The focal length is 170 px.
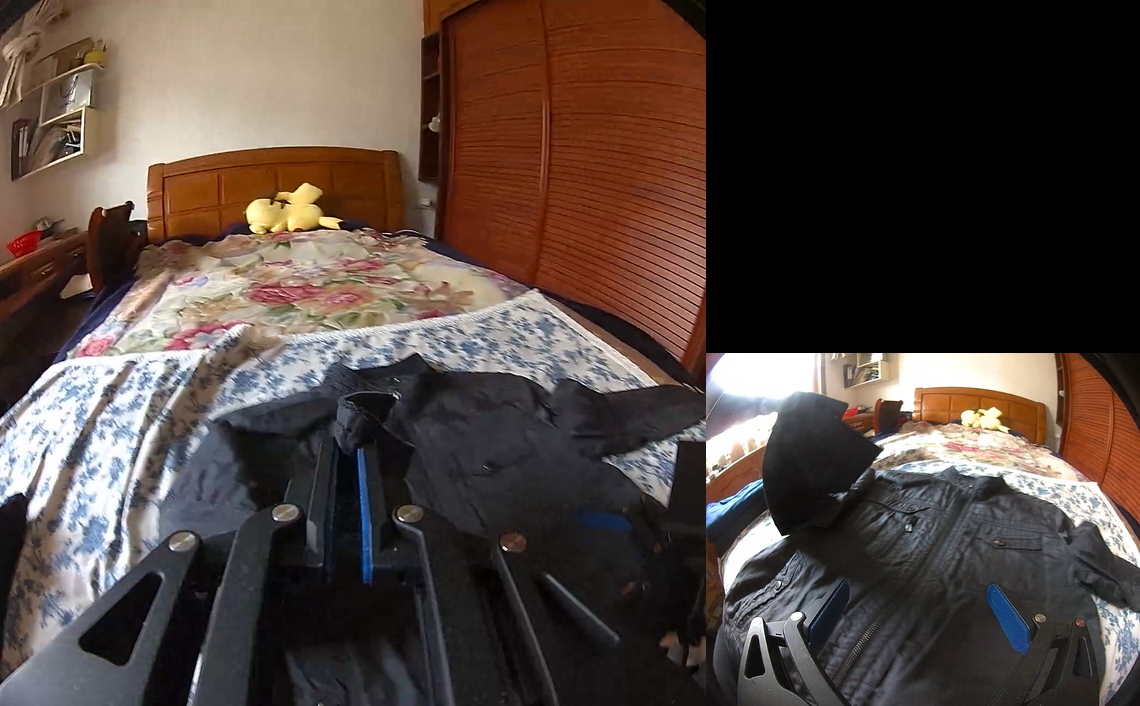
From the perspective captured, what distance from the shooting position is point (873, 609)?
0.144 meters

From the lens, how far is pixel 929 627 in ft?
0.438

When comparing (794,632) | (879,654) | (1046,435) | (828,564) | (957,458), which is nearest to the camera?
(794,632)

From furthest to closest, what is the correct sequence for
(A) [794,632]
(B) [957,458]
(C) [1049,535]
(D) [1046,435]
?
(D) [1046,435], (B) [957,458], (C) [1049,535], (A) [794,632]

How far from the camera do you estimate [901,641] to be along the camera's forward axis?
0.117m

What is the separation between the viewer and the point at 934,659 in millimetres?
105

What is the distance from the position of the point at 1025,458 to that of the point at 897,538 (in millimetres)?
878

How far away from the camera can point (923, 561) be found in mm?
223

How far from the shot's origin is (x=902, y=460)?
57.3 centimetres

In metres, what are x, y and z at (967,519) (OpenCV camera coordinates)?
(0.090, -0.024, 0.294)

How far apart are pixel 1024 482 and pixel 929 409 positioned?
155.9cm

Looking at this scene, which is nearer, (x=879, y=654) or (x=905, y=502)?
(x=879, y=654)

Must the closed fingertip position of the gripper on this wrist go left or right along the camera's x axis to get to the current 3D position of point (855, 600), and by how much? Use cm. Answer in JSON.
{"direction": "left", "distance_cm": 6.4}

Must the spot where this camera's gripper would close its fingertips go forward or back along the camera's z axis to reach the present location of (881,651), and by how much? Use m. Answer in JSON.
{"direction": "back", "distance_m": 0.021}

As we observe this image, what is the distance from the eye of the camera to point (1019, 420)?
116.3 centimetres

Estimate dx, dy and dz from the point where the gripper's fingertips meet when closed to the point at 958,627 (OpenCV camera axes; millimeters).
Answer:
(37, 51, 7)

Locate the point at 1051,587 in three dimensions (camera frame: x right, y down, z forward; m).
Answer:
(0.176, 0.071, 0.159)

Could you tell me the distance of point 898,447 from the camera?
817 millimetres

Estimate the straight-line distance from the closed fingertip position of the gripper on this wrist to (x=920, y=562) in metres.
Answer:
0.092

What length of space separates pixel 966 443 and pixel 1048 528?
0.926 meters

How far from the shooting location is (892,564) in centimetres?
21.6

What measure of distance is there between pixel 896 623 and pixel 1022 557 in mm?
194

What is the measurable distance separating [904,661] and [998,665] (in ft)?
0.274

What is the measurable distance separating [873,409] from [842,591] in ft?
7.752

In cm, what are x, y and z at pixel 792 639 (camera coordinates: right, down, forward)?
(-5.1, 4.3, 4.3)

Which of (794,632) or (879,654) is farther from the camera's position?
(879,654)

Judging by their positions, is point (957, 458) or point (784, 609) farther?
point (957, 458)
